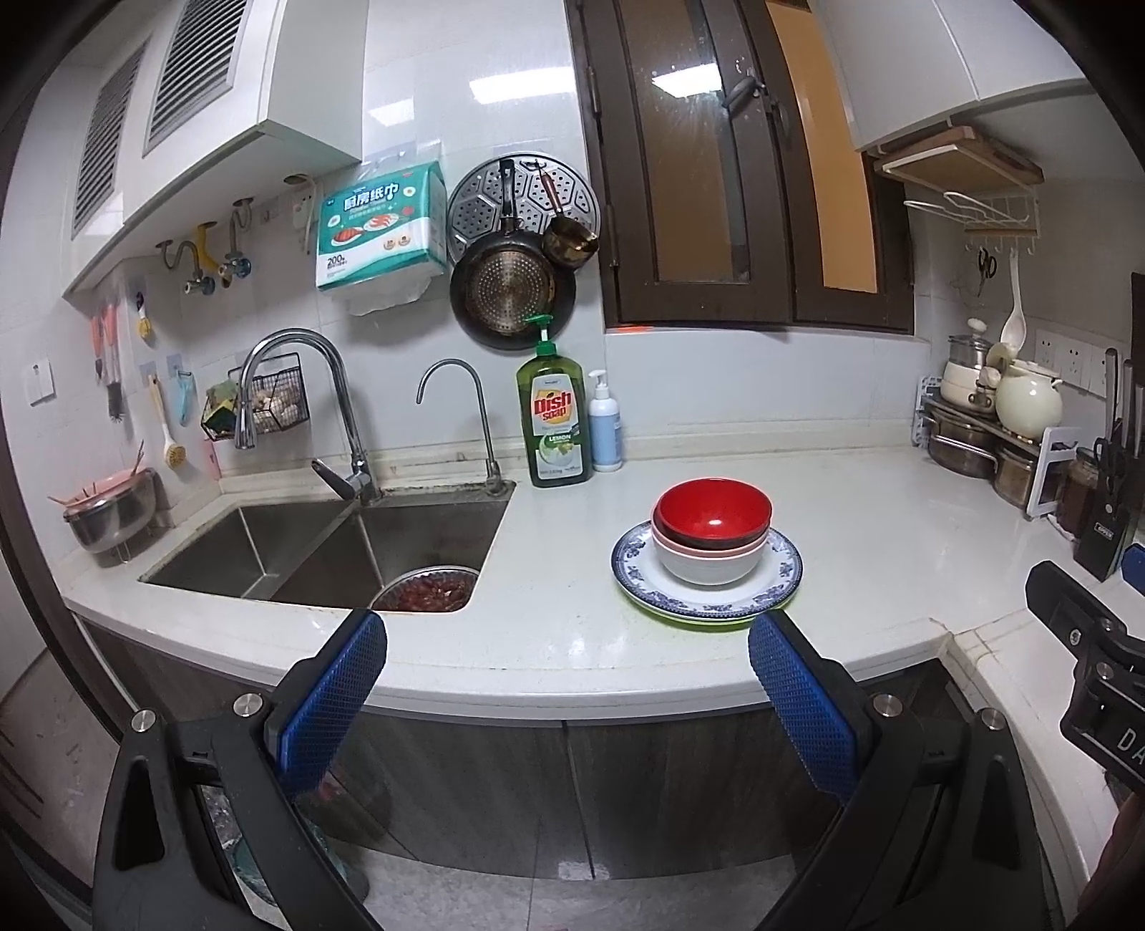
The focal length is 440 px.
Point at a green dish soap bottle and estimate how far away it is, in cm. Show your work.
Location: (550, 382)
Edge pixels: (542, 314), (563, 485)
Apparent size = √((563 − 542)² + (485 − 314)²) = 172 px
True size ≈ 29.2 cm
Depth = focal length × true size / apparent size = 440 × 29.2 / 172 = 74.7 cm
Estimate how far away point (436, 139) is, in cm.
62.2
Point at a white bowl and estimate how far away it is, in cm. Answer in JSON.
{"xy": [701, 570], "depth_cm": 40.9}
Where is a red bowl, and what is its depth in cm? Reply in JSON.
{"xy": [701, 512], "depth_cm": 47.8}
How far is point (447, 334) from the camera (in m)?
0.783
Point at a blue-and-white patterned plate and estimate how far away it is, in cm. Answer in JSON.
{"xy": [725, 606], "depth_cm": 39.6}
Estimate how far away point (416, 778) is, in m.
0.455
